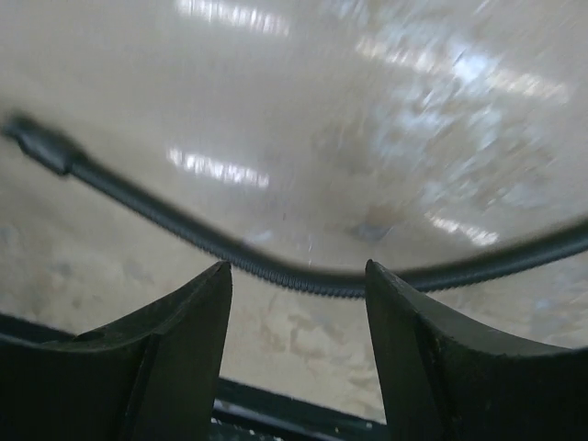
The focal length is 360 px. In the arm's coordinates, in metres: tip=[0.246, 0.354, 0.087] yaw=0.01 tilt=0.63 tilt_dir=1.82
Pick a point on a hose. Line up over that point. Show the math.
Hose: at (46, 144)
Going straight down, the gripper lands at: (319, 224)
Gap right in the picture: about -0.167 m
Gap up in the picture: about 0.047 m
Picture right, in the arm's axes = (cos(yaw), sin(yaw)) = (cos(0.01), sin(0.01)) = (1.000, 0.010)
Picture up, in the arm's axes = (-sin(yaw), cos(yaw)) = (-0.010, 1.000)
Move = gap right * picture right + gap up * picture up = -0.167 * (1.000, 0.010) + 0.047 * (-0.010, 1.000) = (-0.167, 0.045) m
Target = tip + move = (0.246, 0.354) + (-0.167, 0.045) = (0.079, 0.399) m
Length of the move = sqrt((-0.167)^2 + 0.045^2) = 0.173 m
Already lined up (within 0.02 m)? 0.173 >= 0.02, so no
